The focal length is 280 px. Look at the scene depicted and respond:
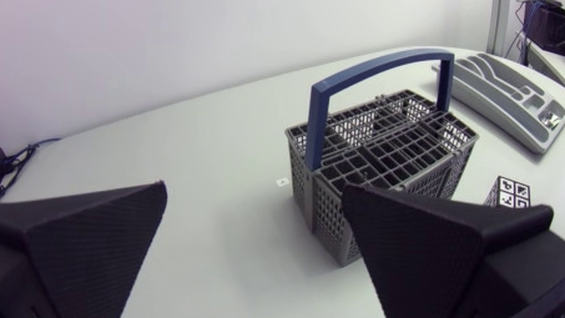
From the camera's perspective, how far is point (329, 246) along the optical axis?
13.13 inches

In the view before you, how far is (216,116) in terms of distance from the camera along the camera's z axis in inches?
23.99

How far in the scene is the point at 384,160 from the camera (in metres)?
0.296

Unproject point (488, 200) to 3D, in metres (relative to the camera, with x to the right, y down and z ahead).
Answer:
(0.306, 0.073, 0.337)

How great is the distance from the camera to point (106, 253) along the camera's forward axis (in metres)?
0.061

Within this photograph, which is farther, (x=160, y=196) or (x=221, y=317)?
(x=221, y=317)

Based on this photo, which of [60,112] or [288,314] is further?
[60,112]

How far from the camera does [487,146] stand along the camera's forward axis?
0.453 metres

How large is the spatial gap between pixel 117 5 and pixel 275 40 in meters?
0.412

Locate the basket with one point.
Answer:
(336, 208)

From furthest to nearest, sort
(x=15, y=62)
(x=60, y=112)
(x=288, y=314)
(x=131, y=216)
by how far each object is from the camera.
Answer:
(x=60, y=112)
(x=15, y=62)
(x=288, y=314)
(x=131, y=216)

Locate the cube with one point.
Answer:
(513, 192)

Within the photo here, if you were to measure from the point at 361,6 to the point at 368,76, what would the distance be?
64.2 centimetres

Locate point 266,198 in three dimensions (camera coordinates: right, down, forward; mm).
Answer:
(-24, 60, 422)

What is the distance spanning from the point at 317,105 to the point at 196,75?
51.5cm

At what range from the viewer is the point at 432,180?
280mm

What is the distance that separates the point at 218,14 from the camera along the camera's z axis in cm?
59.9

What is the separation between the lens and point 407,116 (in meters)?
0.348

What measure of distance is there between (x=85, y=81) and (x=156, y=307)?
55.8 cm
